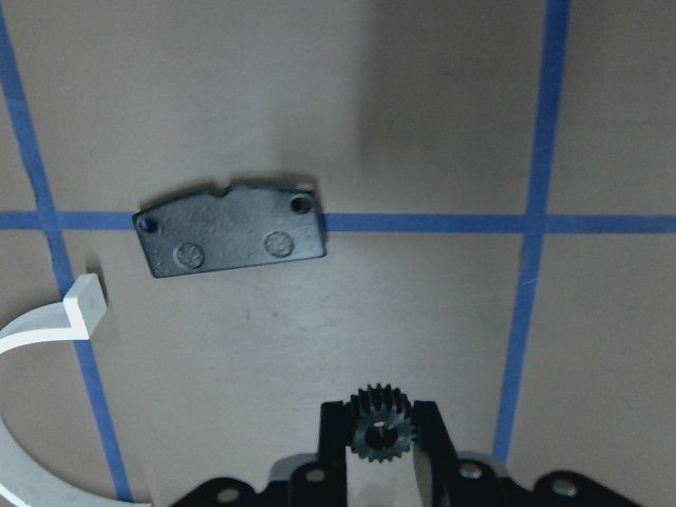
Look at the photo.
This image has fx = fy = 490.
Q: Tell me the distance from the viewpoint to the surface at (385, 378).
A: Approximately 11.0 inches.
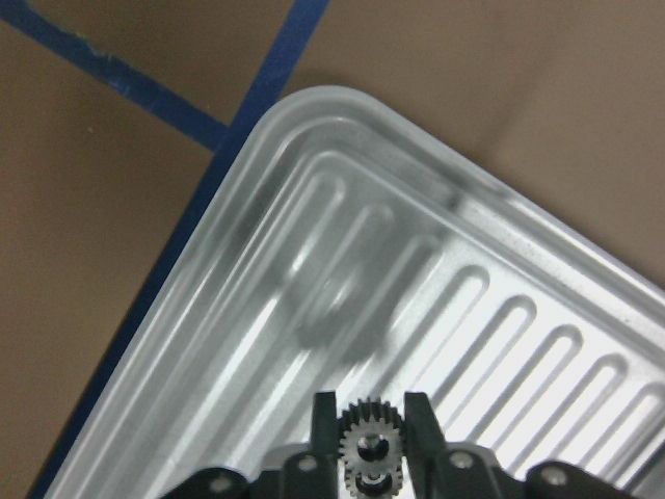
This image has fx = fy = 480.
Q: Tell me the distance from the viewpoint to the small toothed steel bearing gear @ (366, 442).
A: Approximately 5.7 inches.
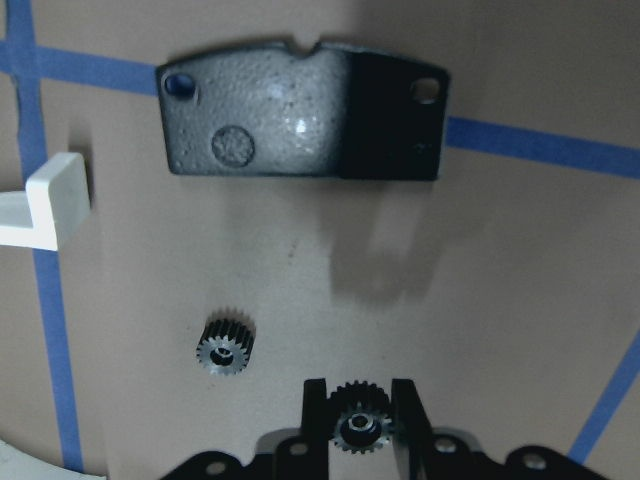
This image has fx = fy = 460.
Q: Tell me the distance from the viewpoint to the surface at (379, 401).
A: Approximately 5.9 inches.
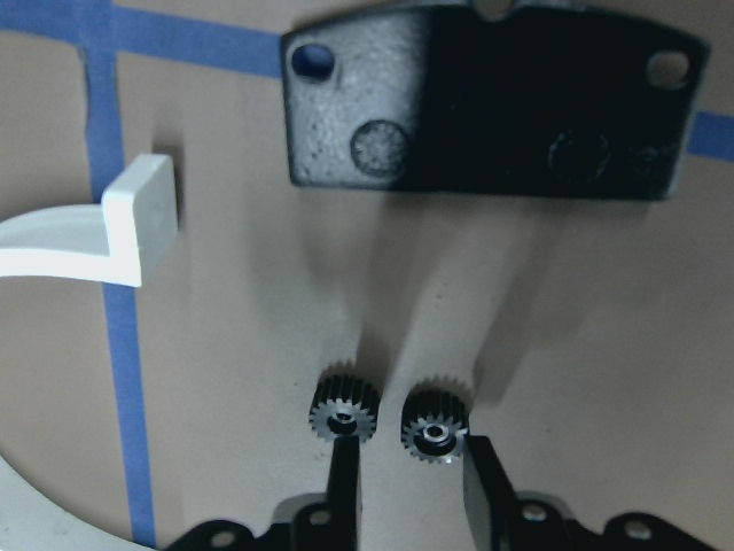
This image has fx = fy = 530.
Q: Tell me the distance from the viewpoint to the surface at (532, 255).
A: Approximately 5.7 inches.
